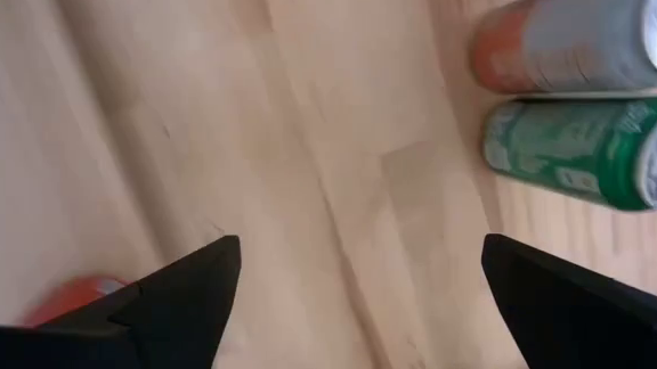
From the lens, the surface at (9, 313) is about eight inches away.
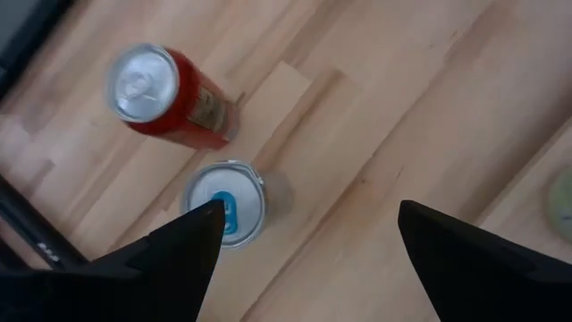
From the lens, the surface at (258, 44) is about twelve inches away.
